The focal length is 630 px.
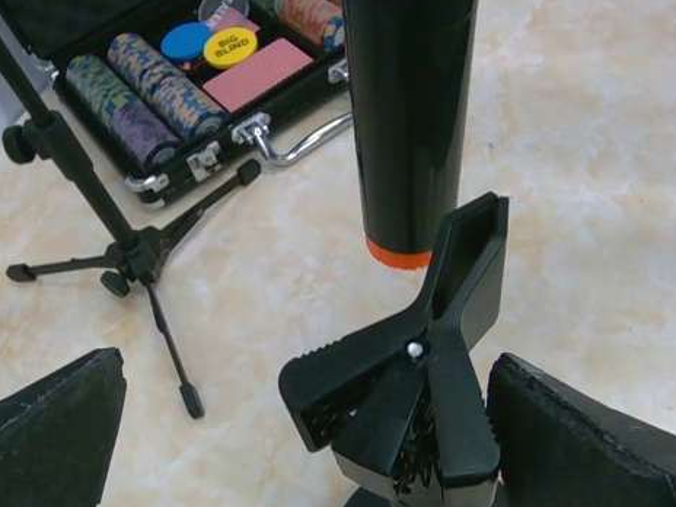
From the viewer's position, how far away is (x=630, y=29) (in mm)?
541

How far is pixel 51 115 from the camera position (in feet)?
1.104

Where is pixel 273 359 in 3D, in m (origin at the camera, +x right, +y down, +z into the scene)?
(-0.043, 0.069, 0.405)

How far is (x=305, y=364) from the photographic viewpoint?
14.7 centimetres

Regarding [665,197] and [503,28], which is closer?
[665,197]

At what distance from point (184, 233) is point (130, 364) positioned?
10.5 cm

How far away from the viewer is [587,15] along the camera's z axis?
0.561 metres

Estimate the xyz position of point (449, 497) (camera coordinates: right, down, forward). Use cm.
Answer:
(2.2, 4.8, 12.2)

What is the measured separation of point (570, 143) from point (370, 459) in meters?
0.401

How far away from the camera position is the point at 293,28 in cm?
57.7

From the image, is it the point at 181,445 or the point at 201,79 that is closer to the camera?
the point at 181,445

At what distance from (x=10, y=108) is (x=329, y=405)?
0.637 metres

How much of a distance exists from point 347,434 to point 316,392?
1.2cm

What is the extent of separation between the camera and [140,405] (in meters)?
0.400

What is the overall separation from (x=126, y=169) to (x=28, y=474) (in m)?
0.422

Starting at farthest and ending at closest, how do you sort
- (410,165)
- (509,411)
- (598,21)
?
(598,21) > (410,165) > (509,411)

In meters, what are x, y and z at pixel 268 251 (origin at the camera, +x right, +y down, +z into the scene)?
(-0.052, -0.001, 0.461)

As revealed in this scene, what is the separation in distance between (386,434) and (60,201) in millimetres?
478

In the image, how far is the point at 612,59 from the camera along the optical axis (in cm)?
52.4

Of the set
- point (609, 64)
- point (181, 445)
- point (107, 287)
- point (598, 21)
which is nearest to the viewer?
point (181, 445)

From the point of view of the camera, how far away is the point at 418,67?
166mm

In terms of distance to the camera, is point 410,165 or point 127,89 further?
point 127,89

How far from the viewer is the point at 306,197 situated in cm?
48.7
